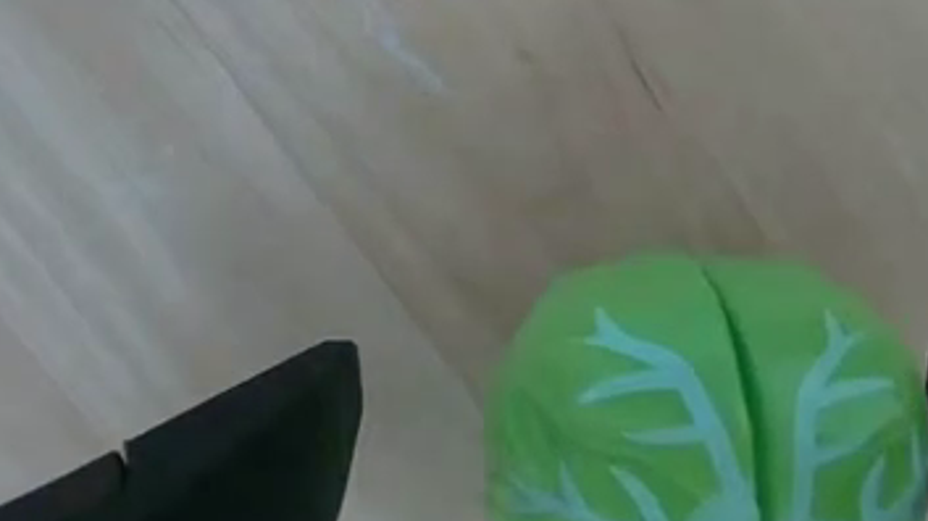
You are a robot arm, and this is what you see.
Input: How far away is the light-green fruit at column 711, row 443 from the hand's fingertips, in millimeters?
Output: 24 millimeters
